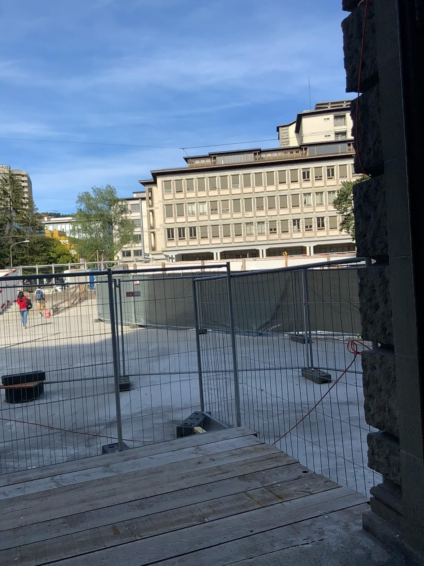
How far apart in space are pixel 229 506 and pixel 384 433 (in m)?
1.25

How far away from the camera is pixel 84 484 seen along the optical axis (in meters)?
3.78

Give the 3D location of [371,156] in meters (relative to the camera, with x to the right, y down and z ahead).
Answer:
(0.89, -0.66, 2.61)

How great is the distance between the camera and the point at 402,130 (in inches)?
86.0

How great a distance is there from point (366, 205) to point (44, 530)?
2.91m

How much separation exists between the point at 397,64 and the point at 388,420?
184 centimetres

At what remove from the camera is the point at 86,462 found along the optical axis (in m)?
4.28

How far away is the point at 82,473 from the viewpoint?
158 inches

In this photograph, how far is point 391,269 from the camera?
247 cm

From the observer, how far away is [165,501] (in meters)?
3.39

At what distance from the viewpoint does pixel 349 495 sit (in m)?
3.30

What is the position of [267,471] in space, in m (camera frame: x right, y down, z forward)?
(0.46, 1.59, 3.86)

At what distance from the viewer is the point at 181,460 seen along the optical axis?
13.7 feet

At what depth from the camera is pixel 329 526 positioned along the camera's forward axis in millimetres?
2930

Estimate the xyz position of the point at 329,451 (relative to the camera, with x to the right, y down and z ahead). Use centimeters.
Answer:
(120, 177, 479)
